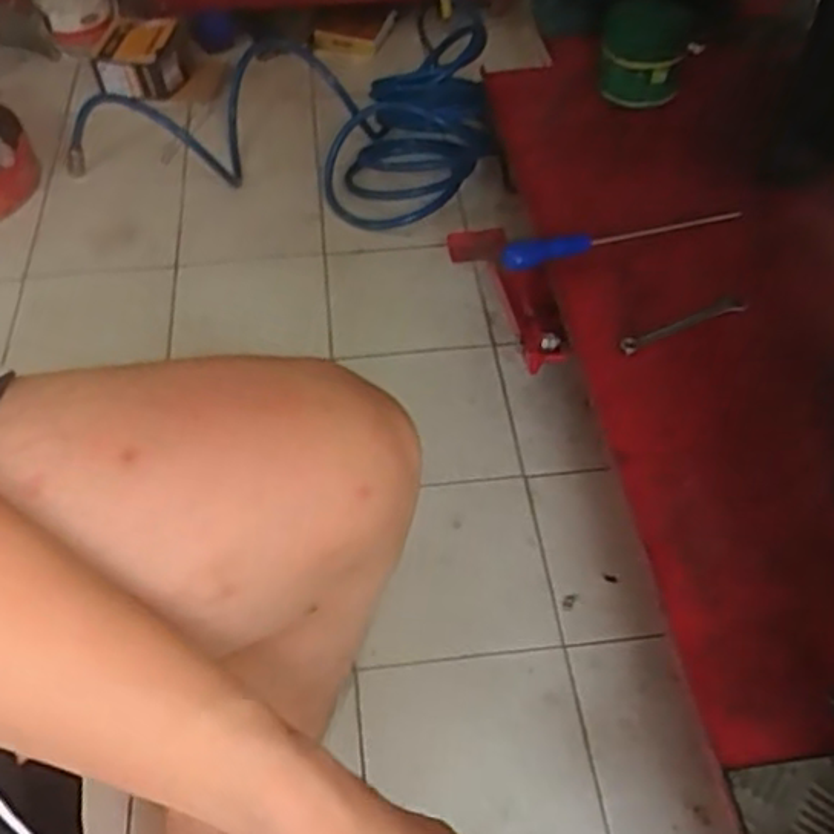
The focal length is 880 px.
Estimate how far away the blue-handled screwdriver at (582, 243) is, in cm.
88.2
